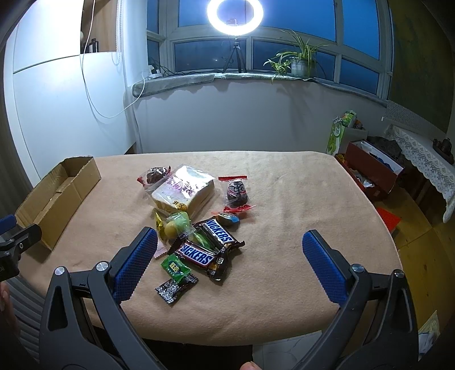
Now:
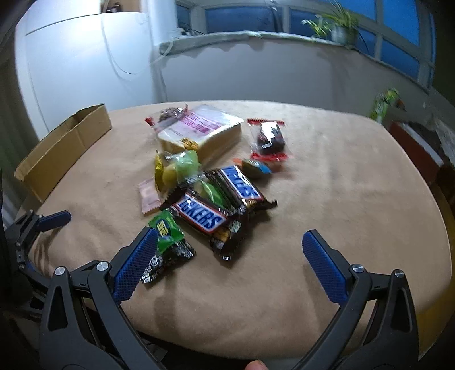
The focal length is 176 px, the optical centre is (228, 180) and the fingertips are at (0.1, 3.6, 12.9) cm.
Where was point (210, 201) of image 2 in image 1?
[202, 246]
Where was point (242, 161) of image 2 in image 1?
[218, 215]
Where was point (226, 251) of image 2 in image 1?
[217, 275]
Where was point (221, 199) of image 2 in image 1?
[208, 244]
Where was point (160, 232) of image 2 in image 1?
[173, 269]
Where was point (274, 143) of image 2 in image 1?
[239, 197]
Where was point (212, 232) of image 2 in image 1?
[207, 266]
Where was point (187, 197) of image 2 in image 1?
[187, 245]
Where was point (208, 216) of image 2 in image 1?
[202, 256]
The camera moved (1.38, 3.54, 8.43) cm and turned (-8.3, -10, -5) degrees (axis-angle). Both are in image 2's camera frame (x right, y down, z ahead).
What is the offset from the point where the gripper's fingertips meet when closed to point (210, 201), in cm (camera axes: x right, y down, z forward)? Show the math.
Same point in image 1: (202, 246)
Lens distortion: too large to triangulate
Estimated depth ≈ 14.6 cm
Right of the camera = (x − centre x) × depth / focal length = (210 − 228) × 14.6 / 176 = -1.5 cm
Down from the camera = (y − centre y) × depth / focal length = (201 − 180) × 14.6 / 176 = 1.7 cm
From the fingertips = (right, down, depth) − fingertips = (-1.5, 1.7, 14.6) − (0.1, 3.6, 12.9) = (-1.6, -1.9, 1.7) cm
If I closed now, would that point be between the fingertips? no
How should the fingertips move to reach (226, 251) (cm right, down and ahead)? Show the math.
Same point in image 1: (217, 275)
Lens distortion: too large to triangulate
Estimated depth ≈ 12.5 cm
Right of the camera ≈ -0.2 cm
Down from the camera ≈ 5.4 cm
From the fingertips = (right, down, depth) − fingertips = (-0.2, 5.4, 12.5) − (0.1, 3.6, 12.9) = (-0.3, 1.8, -0.4) cm
If I closed now, would that point be between the fingertips? maybe
